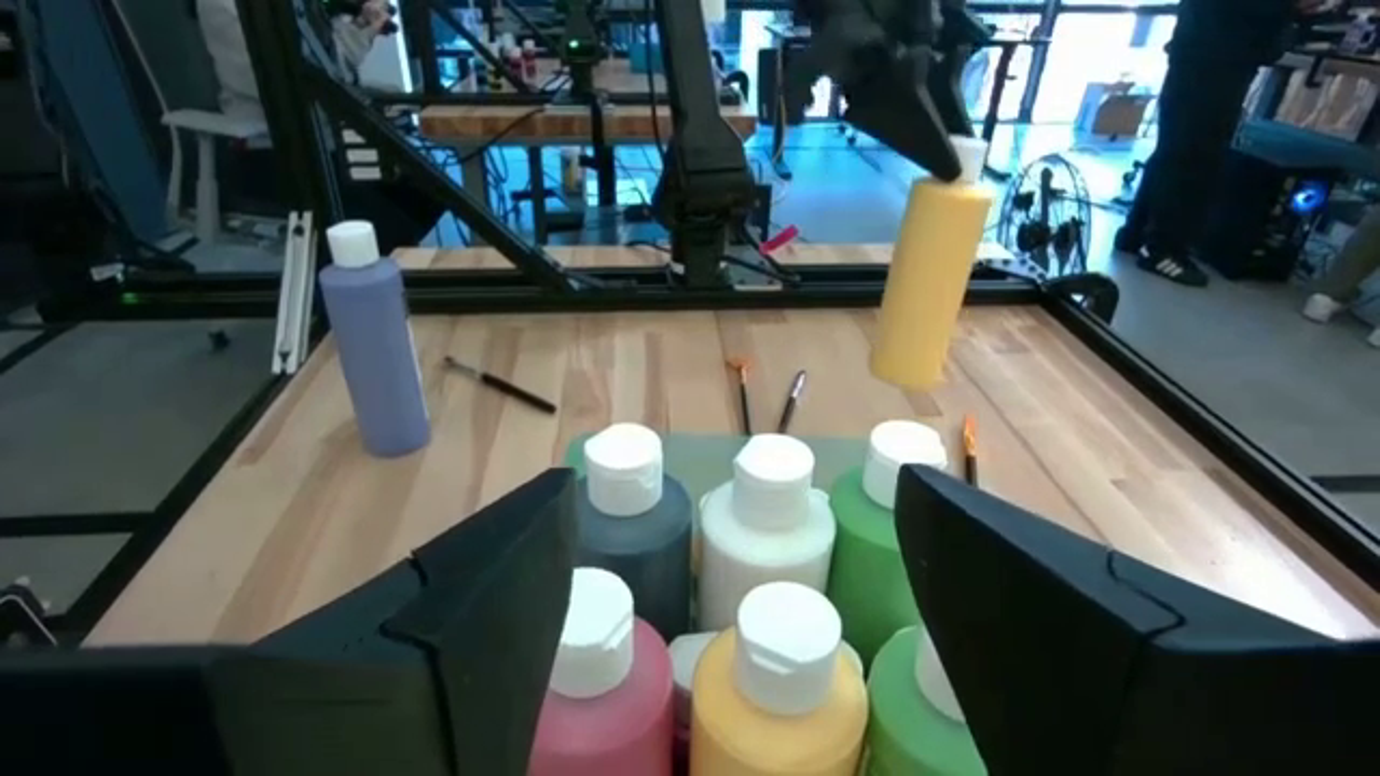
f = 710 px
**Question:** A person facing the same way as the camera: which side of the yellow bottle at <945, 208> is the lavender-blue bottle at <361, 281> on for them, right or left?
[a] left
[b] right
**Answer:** a

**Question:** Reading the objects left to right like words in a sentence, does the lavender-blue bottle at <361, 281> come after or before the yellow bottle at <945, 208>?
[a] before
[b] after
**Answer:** a

